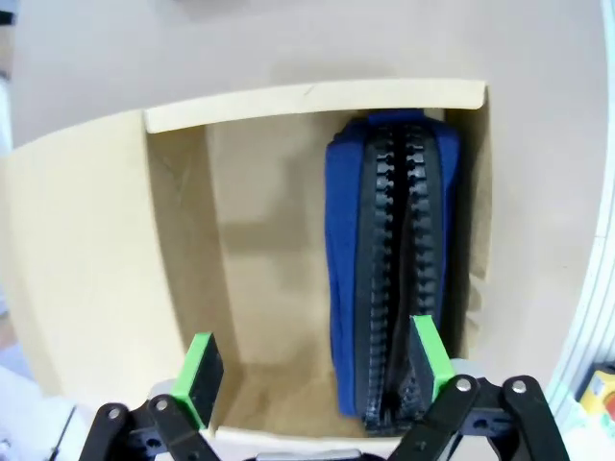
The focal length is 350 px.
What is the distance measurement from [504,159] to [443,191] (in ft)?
0.360

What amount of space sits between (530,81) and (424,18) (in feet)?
0.310

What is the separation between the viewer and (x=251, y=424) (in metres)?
0.245

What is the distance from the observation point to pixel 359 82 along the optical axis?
5.98 inches

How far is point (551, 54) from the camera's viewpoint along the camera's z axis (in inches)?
7.82

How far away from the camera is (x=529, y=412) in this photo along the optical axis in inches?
2.99

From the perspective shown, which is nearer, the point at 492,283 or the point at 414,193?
the point at 414,193

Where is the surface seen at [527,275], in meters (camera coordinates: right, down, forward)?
(0.185, 0.033, 0.253)

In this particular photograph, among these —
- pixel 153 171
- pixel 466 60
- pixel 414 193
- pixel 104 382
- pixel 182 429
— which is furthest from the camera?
pixel 104 382

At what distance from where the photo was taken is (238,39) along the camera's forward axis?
230mm

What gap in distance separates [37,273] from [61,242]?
51 mm

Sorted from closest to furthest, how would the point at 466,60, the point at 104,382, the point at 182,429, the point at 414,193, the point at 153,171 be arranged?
the point at 182,429 → the point at 414,193 → the point at 153,171 → the point at 466,60 → the point at 104,382

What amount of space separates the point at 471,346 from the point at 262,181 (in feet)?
0.610

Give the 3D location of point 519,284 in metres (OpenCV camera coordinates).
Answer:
(0.179, 0.041, 0.256)

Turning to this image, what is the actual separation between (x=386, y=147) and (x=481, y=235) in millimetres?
73

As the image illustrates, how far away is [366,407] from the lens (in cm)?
20.5

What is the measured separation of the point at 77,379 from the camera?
0.246 meters

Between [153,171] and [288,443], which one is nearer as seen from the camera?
[153,171]

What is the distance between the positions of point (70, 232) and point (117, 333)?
0.259 ft

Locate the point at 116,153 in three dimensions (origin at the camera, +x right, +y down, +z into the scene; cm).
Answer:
(-11.1, -4.8, 17.9)

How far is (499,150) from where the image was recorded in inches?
9.04

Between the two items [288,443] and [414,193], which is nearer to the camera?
[414,193]

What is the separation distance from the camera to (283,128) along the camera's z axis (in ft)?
0.804
